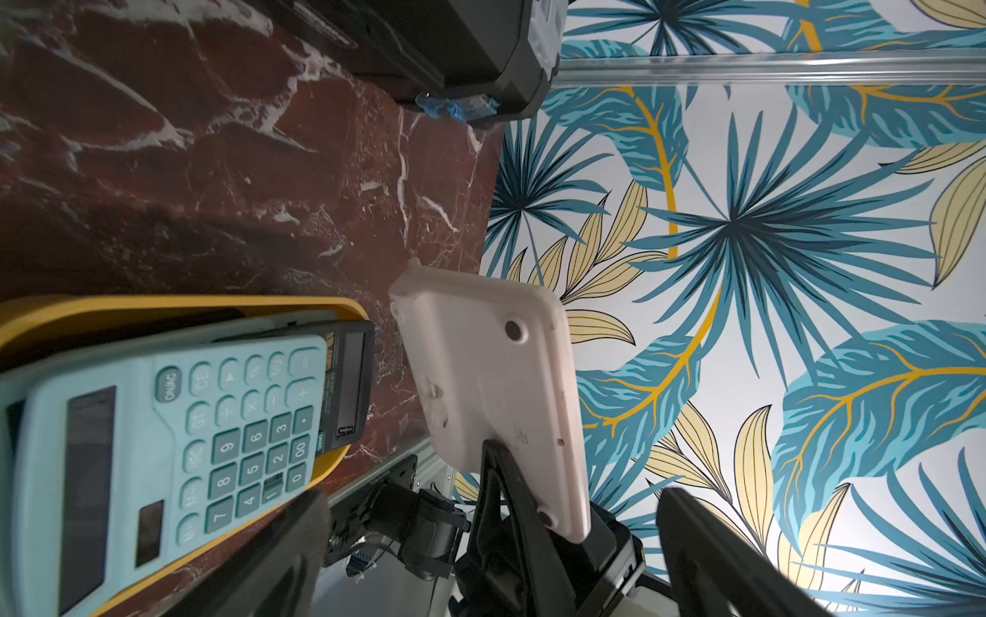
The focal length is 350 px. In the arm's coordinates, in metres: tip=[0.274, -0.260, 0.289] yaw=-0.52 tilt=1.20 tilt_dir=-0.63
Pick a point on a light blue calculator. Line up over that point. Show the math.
Light blue calculator: at (169, 427)
Where the gripper would land: (2, 305)
Offset right in the image: about 0.003 m
Offset up in the image: about -0.055 m
Image right, in the arm's axes = (cos(yaw), sin(yaw)) = (cos(-0.52), sin(-0.52)) = (0.868, -0.497)
Image up, in the arm's axes = (-sin(yaw), cos(yaw)) = (0.497, 0.868)
Move = offset right * image right + offset up * image up = 0.003 * (0.868, -0.497) + (-0.055) * (0.497, 0.868) = (-0.025, -0.049) m
Target = tip + move = (0.274, -0.260) + (-0.025, -0.049) = (0.249, -0.309) m
Distance to move = sqrt((-0.025)^2 + (-0.049)^2) = 0.055 m
Lined up to begin with (within 0.02 m)? 0.055 >= 0.02, so no
